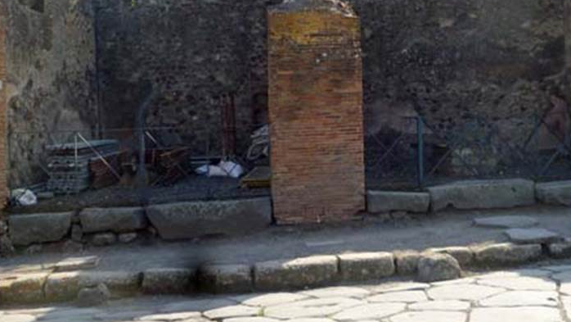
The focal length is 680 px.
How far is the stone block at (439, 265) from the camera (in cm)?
537.1
